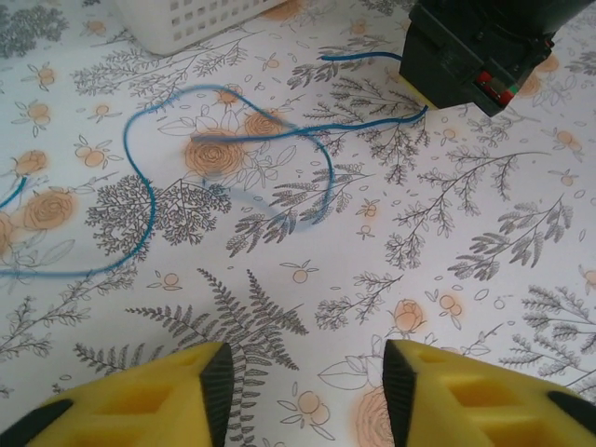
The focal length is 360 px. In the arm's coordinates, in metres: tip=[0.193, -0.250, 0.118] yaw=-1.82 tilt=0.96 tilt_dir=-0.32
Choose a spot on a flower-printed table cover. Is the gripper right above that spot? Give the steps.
Flower-printed table cover: at (452, 242)
Where the gripper would land: (287, 389)
Offset right in the image ≈ 0.103 m
Offset up in the image ≈ 0.085 m
Image right, in the arm's axes = (cos(yaw), sin(yaw)) = (cos(-1.82), sin(-1.82)) = (-0.247, -0.969)
Image up, in the arm's axes = (-sin(yaw), cos(yaw)) = (0.969, -0.247)
Move = offset right × image right + offset up × image up = 0.103 × (-0.247, -0.969) + 0.085 × (0.969, -0.247) = (0.057, -0.121) m
New position = tip + move = (0.193, -0.250) + (0.057, -0.121) = (0.250, -0.371) m
Length of the move = √(0.057² + (-0.121)²) = 0.134 m
Lined up (within 0.02 m)? 0.134 ≥ 0.02, so no
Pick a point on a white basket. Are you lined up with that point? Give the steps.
White basket: at (166, 25)
Where the gripper would land: (287, 389)
Offset right in the image ≈ -0.089 m
Offset up in the image ≈ 0.226 m
Image right, in the arm's axes = (cos(yaw), sin(yaw)) = (cos(-1.82), sin(-1.82)) = (-0.247, -0.969)
Image up, in the arm's axes = (-sin(yaw), cos(yaw)) = (0.969, -0.247)
Move = offset right × image right + offset up × image up = -0.089 × (-0.247, -0.969) + 0.226 × (0.969, -0.247) = (0.241, 0.030) m
New position = tip + move = (0.193, -0.250) + (0.241, 0.030) = (0.434, -0.220) m
Length of the move = √(0.241² + 0.030²) = 0.243 m
Lined up (within 0.02 m)? 0.243 ≥ 0.02, so no
